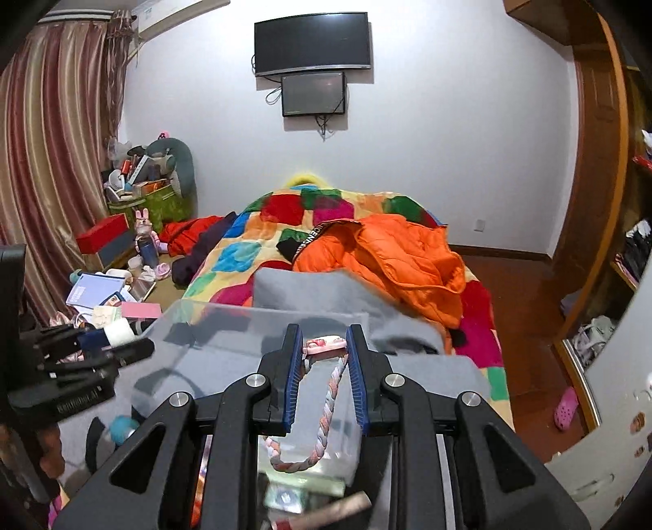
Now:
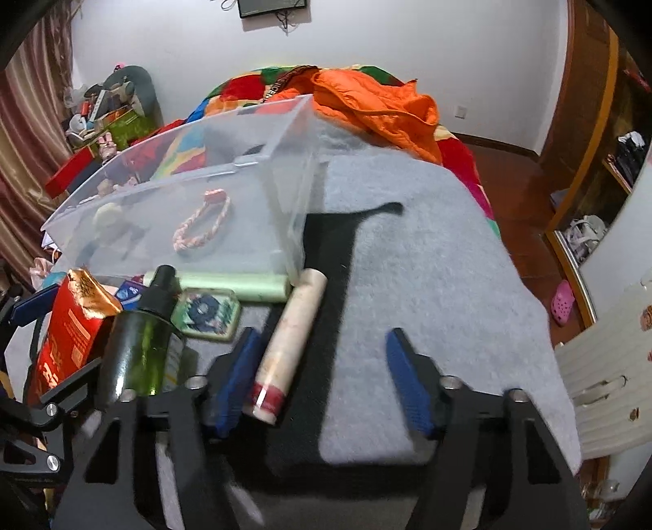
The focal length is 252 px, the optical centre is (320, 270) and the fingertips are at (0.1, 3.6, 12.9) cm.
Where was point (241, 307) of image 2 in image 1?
[309, 495]
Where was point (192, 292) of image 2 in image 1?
[276, 484]
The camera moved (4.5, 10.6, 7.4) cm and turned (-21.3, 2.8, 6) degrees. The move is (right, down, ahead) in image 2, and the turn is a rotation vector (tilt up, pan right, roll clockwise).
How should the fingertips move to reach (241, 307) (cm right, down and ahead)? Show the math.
Match in image 1: (309, 495)
Lens distortion: too large to triangulate
Depth by eye ≈ 14.3 cm
Right of the camera ≈ -4.7 cm
Down from the camera ≈ 2.2 cm
From the fingertips = (right, down, depth) - fingertips = (-4.7, 2.2, 14.3) - (0.1, 3.6, 12.9) = (-4.8, -1.4, 1.4) cm
Between the fingers? no
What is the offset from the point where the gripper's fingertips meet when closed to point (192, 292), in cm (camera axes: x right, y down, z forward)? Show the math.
Match in image 1: (276, 484)
Lens distortion: large, but it mostly cancels out here
Corrected for the turn = (276, 484) rotated by (21.3, -2.8, -6) degrees = (287, 361)
Disparity in x = 287 - 192 = 95 px
Pixels from centre = 287 - 320 = -33 px
Depth = (focal length × move right - pixels from centre × move ahead) / disparity = (252 × 4.5 - (-33) × 7.4) / 95 = (1134 - (-244.2)) / 95 = 1378.2 / 95 = 14.5 cm
Right of the camera ≈ -8.2 cm
Down from the camera ≈ 1.3 cm
From the fingertips = (right, down, depth) - fingertips = (-8.2, 1.3, 14.5) - (0.1, 3.6, 12.9) = (-8.3, -2.3, 1.6) cm
Between the fingers? no
